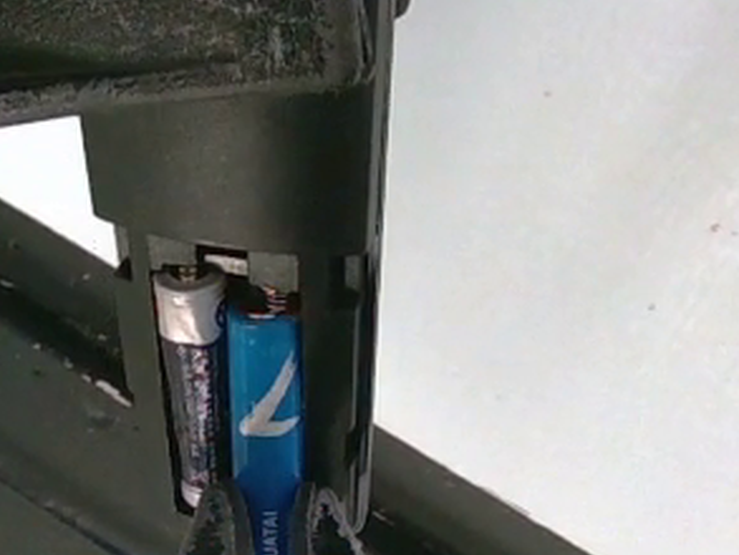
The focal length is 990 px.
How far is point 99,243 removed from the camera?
34.3 cm

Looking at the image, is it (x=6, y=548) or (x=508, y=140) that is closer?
(x=508, y=140)

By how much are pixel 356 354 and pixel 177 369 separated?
2.6cm

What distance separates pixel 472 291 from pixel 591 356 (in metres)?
0.041

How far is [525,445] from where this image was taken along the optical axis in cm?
31.7

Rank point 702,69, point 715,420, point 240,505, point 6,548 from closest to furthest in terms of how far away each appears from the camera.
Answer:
point 240,505
point 702,69
point 715,420
point 6,548

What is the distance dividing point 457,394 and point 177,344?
7.64 inches

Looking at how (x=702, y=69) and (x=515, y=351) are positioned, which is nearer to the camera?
(x=702, y=69)

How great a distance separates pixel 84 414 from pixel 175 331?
9.38 inches

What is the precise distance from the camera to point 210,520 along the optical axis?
0.120 m

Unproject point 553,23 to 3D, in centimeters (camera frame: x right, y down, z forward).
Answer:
(5.0, -6.9, 28.6)

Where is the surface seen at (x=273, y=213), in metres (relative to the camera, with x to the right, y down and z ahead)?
(-0.012, -0.008, 0.124)

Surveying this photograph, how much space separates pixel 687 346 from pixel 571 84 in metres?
0.083

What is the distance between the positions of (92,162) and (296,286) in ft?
0.103

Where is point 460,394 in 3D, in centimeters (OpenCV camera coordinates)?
(2.9, 3.8, 31.9)

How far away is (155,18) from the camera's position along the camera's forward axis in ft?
0.351

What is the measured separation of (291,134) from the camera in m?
0.119

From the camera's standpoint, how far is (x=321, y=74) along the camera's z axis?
10.7 centimetres

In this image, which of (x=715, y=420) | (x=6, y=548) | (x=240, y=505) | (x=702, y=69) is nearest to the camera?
(x=240, y=505)

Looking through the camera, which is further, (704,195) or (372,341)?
(704,195)

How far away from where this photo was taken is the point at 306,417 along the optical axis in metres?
0.140

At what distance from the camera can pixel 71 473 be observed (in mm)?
362

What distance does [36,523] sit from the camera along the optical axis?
37.0 cm
